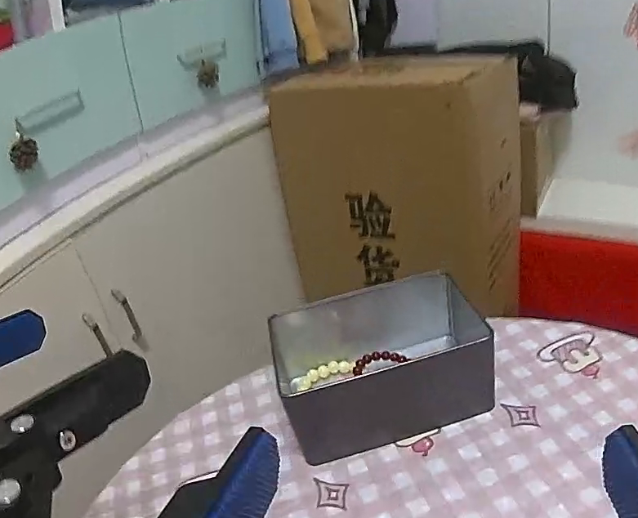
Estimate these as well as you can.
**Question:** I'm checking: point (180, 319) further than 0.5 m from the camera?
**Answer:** Yes

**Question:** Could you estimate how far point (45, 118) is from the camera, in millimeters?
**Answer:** 742 mm

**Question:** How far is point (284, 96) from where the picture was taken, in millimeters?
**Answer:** 987 mm

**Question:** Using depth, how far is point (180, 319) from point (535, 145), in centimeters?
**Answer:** 90.2 cm

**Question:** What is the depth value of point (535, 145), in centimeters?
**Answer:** 113.5 cm

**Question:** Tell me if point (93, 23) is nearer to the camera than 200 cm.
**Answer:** Yes

